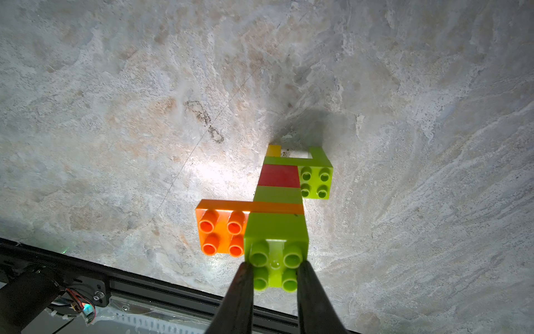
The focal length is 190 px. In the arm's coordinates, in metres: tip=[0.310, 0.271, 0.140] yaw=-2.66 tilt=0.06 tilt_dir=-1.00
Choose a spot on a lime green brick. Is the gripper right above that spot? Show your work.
Lime green brick: at (277, 240)
Going straight down, the gripper lands at: (273, 272)
Gap right in the picture ≈ 0.002 m
Gap up in the picture ≈ 0.021 m
Picture right, in the arm's axes = (cos(yaw), sin(yaw)) = (cos(-2.66), sin(-2.66)) = (-0.886, -0.463)
Picture up, in the arm's axes = (-sin(yaw), cos(yaw)) = (0.463, -0.886)
Move = gap right × picture right + gap up × picture up = 0.002 × (-0.886, -0.463) + 0.021 × (0.463, -0.886) = (0.008, -0.020) m
Target = tip + move = (0.310, 0.271) + (0.008, -0.020) = (0.318, 0.251) m
Length of the move = √(0.008² + (-0.020)²) = 0.022 m
Lined up (within 0.02 m)? 0.022 ≥ 0.02, so no
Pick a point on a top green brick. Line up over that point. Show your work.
Top green brick: at (316, 169)
Going straight down, the gripper lands at: (273, 272)
Gap right in the picture ≈ 0.038 m
Gap up in the picture ≈ 0.013 m
Picture right, in the arm's axes = (cos(yaw), sin(yaw)) = (cos(-2.66), sin(-2.66)) = (-0.886, -0.463)
Picture up, in the arm's axes = (-sin(yaw), cos(yaw)) = (0.463, -0.886)
Move = gap right × picture right + gap up × picture up = 0.038 × (-0.886, -0.463) + 0.013 × (0.463, -0.886) = (-0.028, -0.029) m
Target = tip + move = (0.310, 0.271) + (-0.028, -0.029) = (0.282, 0.242) m
Length of the move = √((-0.028)² + (-0.029)²) = 0.040 m
Lined up to begin with (within 0.02 m)? 0.040 ≥ 0.02, so no
